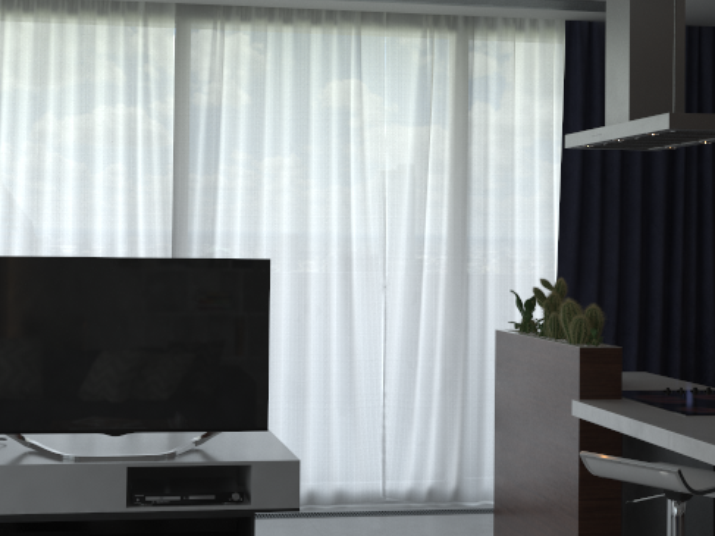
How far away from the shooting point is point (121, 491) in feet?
16.3

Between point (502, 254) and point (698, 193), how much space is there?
116 centimetres

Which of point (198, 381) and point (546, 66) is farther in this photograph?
point (546, 66)

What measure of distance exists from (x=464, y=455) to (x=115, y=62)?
2727mm

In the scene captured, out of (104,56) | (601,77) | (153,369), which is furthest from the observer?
(601,77)

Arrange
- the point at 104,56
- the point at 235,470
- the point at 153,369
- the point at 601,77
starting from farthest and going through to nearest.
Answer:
the point at 601,77 → the point at 104,56 → the point at 235,470 → the point at 153,369

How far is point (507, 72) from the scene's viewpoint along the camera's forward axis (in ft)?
22.5

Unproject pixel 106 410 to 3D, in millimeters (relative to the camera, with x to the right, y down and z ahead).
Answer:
(-1003, 567, 5162)

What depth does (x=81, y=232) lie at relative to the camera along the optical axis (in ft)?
21.1

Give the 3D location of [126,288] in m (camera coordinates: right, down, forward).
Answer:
(-0.92, 0.08, 5.17)

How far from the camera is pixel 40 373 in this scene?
510 centimetres

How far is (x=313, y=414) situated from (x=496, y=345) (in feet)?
3.76

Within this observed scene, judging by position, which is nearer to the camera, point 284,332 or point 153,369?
point 153,369

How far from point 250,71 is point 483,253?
155 centimetres

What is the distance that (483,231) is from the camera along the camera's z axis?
22.5ft

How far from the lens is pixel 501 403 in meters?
6.05

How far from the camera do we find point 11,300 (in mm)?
5075

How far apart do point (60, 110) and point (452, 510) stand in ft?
9.31

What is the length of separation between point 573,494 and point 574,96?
98.4 inches

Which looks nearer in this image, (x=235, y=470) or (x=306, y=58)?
(x=235, y=470)

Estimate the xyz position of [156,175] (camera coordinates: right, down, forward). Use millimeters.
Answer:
(-1024, -471, 6545)

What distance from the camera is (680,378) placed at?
7.02 m

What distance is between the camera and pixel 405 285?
22.3ft
